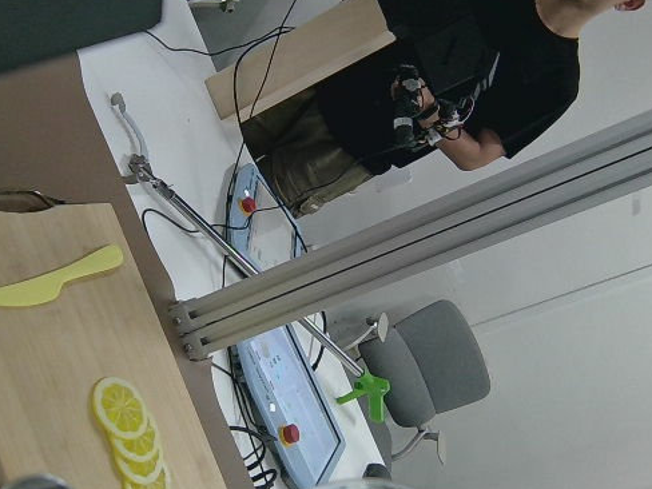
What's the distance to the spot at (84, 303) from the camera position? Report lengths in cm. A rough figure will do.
55

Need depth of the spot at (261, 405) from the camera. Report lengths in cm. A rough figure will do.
95

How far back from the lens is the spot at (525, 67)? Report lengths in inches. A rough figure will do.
61

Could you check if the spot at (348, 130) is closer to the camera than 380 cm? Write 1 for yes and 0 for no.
1

